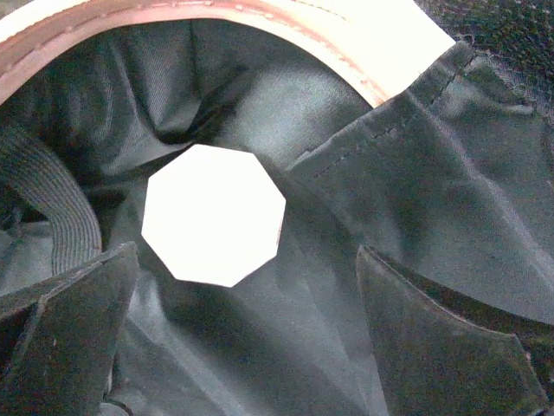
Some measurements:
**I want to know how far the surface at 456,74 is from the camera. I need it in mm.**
Roughly 116 millimeters from the viewpoint.

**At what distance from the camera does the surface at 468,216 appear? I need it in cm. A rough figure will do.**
Close to 13 centimeters.

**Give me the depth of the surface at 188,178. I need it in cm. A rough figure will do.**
It's 17 centimeters away.

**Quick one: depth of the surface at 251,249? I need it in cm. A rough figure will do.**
It's 18 centimeters away.

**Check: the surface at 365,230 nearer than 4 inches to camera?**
No

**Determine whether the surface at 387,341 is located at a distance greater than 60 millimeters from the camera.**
Yes

